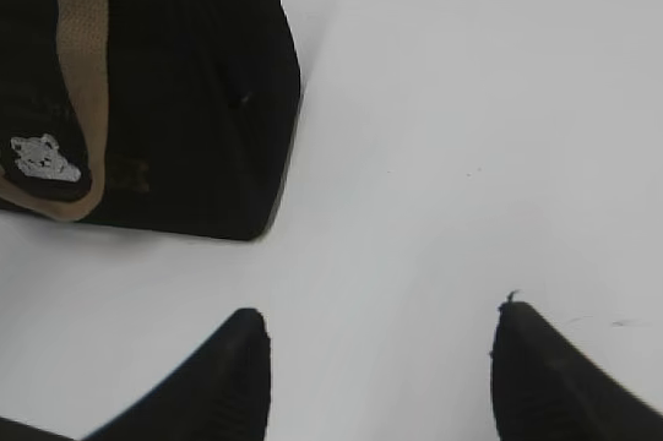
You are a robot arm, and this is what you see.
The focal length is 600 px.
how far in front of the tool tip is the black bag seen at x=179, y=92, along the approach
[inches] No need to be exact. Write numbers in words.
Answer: Ten inches.
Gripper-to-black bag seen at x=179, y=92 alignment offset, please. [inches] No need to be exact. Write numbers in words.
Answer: Left by four inches and up by zero inches.
